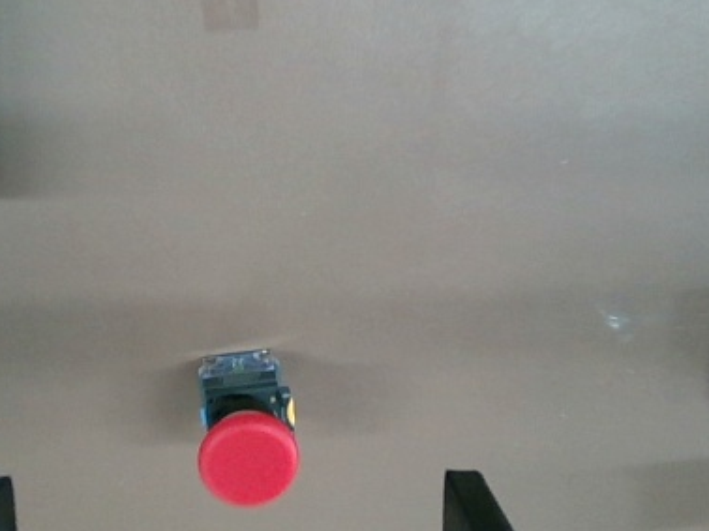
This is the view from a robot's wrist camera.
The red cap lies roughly 115 mm from the fingertips.
